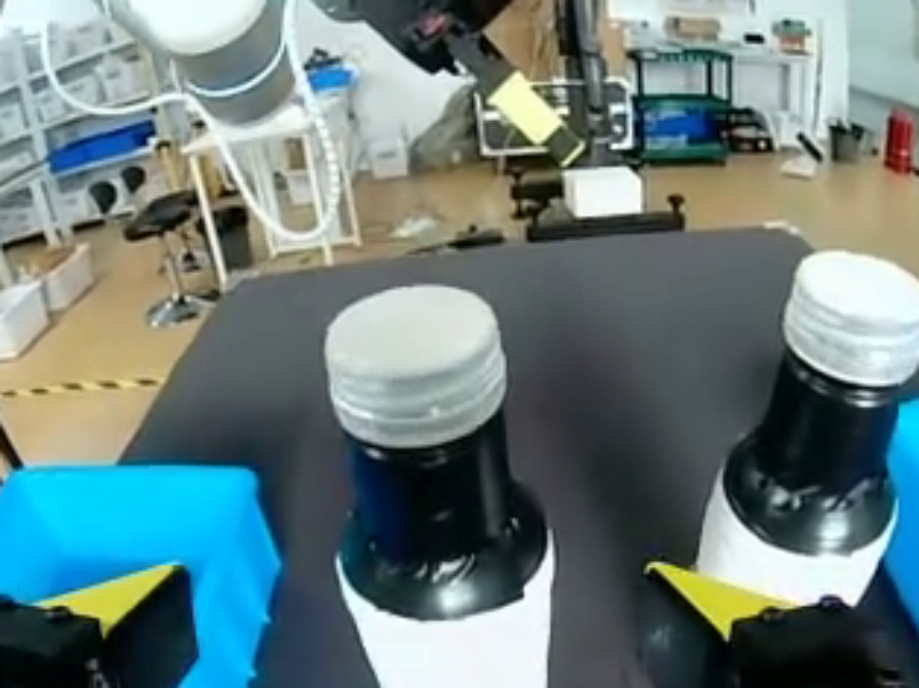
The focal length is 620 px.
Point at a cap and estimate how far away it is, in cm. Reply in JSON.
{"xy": [414, 355], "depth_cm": 12.5}
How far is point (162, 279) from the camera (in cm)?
288.8
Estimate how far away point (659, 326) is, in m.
0.509
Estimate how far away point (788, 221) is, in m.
2.712
